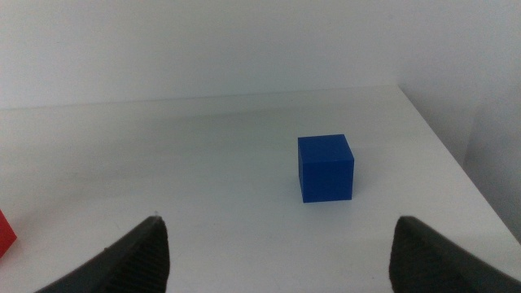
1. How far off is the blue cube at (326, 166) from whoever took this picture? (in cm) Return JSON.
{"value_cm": 35.8}
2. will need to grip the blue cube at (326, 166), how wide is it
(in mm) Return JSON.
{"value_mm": 53}
